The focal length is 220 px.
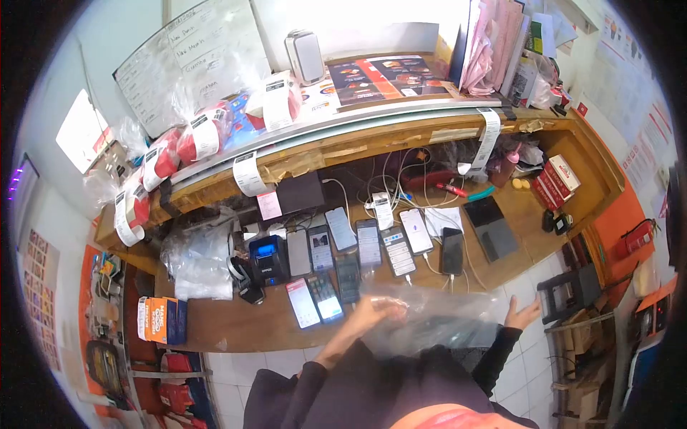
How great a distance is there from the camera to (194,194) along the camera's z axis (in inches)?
16.45

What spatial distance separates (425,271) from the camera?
665 millimetres

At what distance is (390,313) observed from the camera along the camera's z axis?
1.223 ft

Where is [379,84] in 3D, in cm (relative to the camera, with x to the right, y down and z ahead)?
(8.0, -36.0, 52.2)

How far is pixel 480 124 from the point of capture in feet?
1.479

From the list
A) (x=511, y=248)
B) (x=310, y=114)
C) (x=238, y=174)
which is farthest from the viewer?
(x=511, y=248)

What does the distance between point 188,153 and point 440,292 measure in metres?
0.809

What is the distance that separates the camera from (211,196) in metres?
0.443

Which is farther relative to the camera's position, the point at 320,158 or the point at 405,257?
the point at 405,257

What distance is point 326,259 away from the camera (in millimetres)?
720

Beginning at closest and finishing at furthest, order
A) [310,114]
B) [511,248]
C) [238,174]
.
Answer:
1. [238,174]
2. [310,114]
3. [511,248]

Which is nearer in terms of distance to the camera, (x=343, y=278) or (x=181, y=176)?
(x=181, y=176)

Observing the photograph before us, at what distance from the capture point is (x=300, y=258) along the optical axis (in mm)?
727

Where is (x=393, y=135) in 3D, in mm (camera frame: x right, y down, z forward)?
(93, -173, 443)

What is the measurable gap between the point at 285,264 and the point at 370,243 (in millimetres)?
297

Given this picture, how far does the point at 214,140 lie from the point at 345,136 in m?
0.285

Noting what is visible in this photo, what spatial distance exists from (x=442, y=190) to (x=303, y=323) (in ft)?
2.302

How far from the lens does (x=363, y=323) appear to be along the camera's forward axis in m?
0.362

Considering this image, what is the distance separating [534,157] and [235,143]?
1102mm

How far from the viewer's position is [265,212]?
0.746 meters

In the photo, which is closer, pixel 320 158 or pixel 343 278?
pixel 320 158

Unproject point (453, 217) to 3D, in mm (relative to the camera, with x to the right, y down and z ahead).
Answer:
(383, 7, 752)

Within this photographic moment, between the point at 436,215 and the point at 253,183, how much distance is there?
619 millimetres
